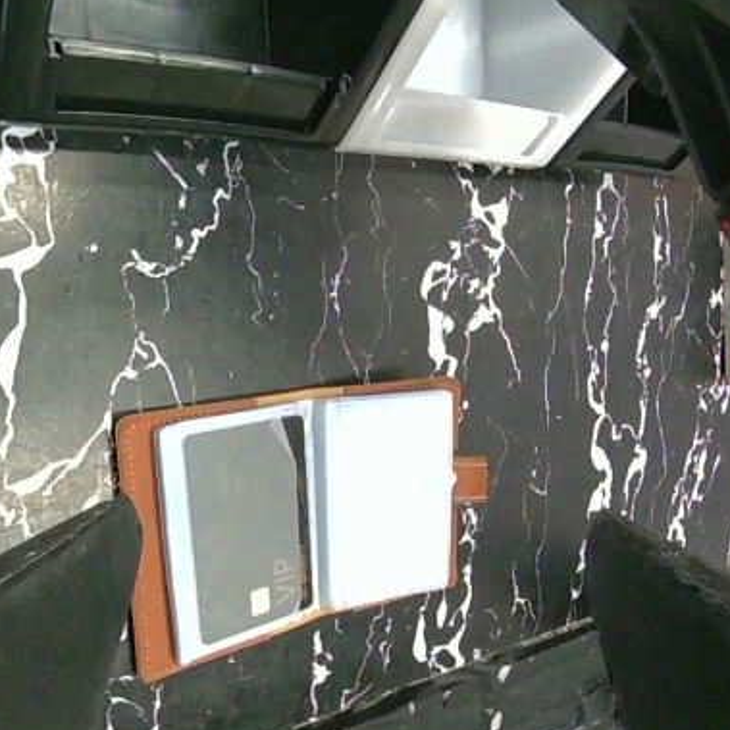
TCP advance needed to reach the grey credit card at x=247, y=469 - 0.10 m
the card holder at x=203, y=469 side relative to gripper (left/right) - left
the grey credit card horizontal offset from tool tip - 0.05 m to the left
